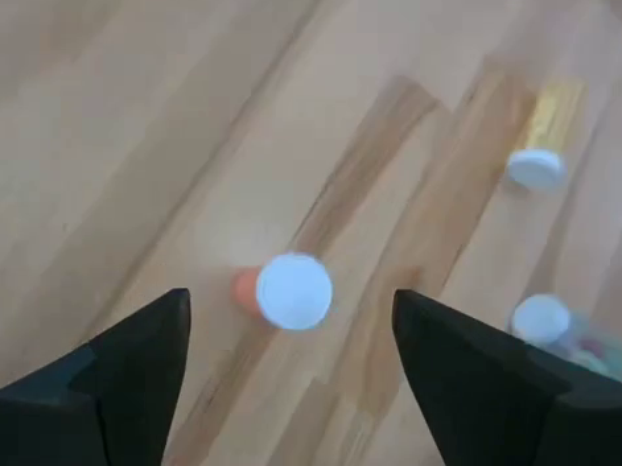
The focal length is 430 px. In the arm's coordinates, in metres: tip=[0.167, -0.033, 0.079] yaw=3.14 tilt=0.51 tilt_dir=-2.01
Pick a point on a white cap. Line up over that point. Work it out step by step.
White cap: pixel (293, 293)
Going straight down, the gripper lands at: (265, 301)
Offset right in the picture: about 0.009 m
Offset up in the picture: about 0.002 m
Picture right, in the arm's axes = (cos(yaw), sin(yaw)) = (cos(3.14), sin(3.14)) = (-1.000, 0.002)
Picture up, in the arm's axes = (-sin(yaw), cos(yaw)) = (-0.002, -1.000)
Move = offset right * picture right + offset up * picture up = 0.009 * (-1.000, 0.002) + 0.002 * (-0.002, -1.000) = (-0.009, -0.002) m
New position = tip + move = (0.167, -0.033) + (-0.009, -0.002) = (0.158, -0.035) m
Distance to move = sqrt((-0.009)^2 + (-0.002)^2) = 0.009 m
Lined up before moving (within 0.02 m)? 0.009 < 0.02, so yes
